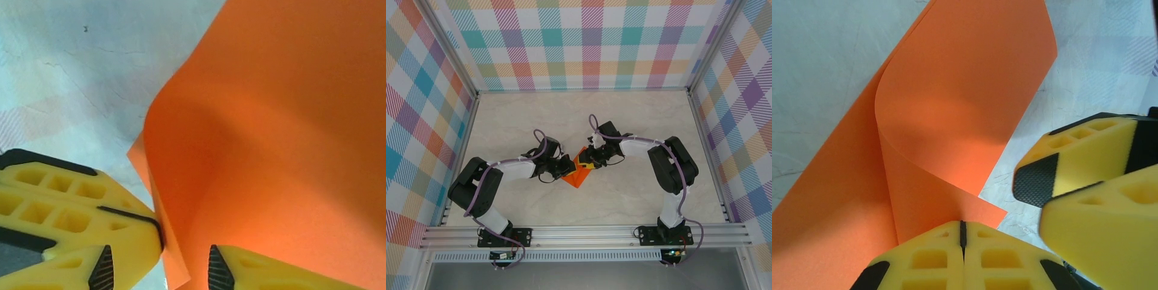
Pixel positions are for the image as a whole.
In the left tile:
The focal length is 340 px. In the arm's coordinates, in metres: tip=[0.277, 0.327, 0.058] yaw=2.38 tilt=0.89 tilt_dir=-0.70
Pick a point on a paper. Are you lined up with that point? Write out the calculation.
Paper: at (181, 267)
Where the gripper would land if lowered straight down: (265, 192)
Gap right in the image ≈ -0.011 m
Gap up in the image ≈ -0.027 m
Image right, in the arm's axes = (cos(yaw), sin(yaw)) = (cos(2.38), sin(2.38)) = (-0.724, 0.690)
Image up, in the arm's axes = (-sin(yaw), cos(yaw)) = (-0.690, -0.724)
Move = gap right · image right + gap up · image up = -0.011 · (-0.724, 0.690) + (-0.027) · (-0.690, -0.724) = (0.027, 0.012) m
Goal = tip + move = (0.277, 0.327) + (0.027, 0.012) = (0.304, 0.339) m
Distance to move = √(0.027² + 0.012²) = 0.030 m
Lined up (within 0.02 m)? 0.030 ≥ 0.02, so no
